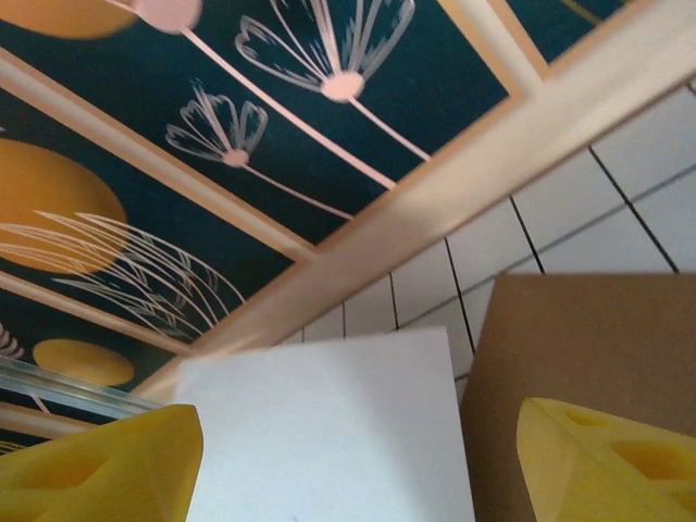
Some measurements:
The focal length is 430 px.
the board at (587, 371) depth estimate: 37.4 cm
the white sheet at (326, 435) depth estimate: 37.9 cm
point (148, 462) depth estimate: 7.2 cm
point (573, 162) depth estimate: 48.6 cm
